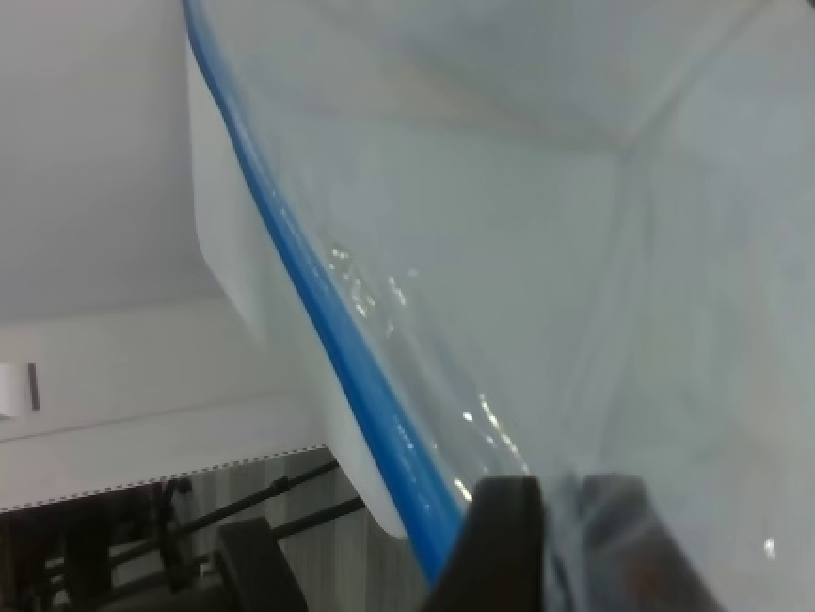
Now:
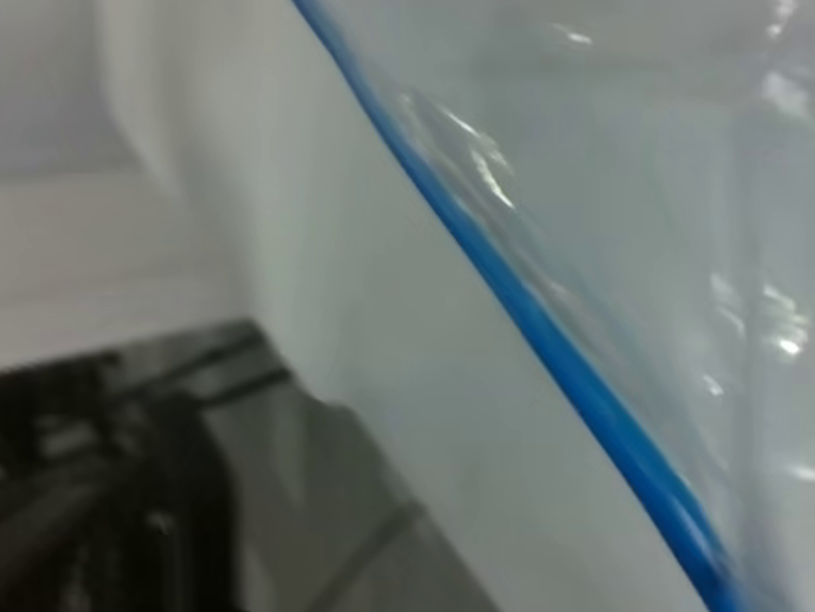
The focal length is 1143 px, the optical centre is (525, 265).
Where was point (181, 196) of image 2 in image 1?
[264, 334]
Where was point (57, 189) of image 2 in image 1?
[143, 320]
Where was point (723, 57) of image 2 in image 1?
[769, 232]
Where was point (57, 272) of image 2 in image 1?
[137, 400]
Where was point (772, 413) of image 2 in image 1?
out of view
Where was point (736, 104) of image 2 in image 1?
[781, 275]
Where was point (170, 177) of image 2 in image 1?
[255, 316]
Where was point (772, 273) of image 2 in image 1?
out of view
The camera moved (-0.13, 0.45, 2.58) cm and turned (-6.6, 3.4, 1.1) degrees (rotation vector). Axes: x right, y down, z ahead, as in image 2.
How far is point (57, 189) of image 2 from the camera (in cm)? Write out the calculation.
Same point in image 1: (143, 320)
Lens distortion: small
With the camera's turn undone = (143, 320) rotated by (6.6, -3.4, -1.1) degrees = (65, 196)
Parallax in x = 65 - 57 = 8 px, too small to triangulate
Depth by eye: about 141.2 cm
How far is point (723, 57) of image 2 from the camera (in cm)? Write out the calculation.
Same point in image 1: (769, 232)
Lens distortion: small
With the camera's turn undone = (769, 232) rotated by (6.6, -3.4, -1.1) degrees = (699, 96)
Parallax in y = 96 - 57 = 39 px
Pixels from centre = 96 - 265 = -169 px
Depth = (focal length * move down - pixels from centre * move ahead) / parallax = (1143 * 0.45 - (-169) * 2.58) / 39 = (514.35 - (-436.02)) / 39 = 950.37 / 39 = 24.4 cm
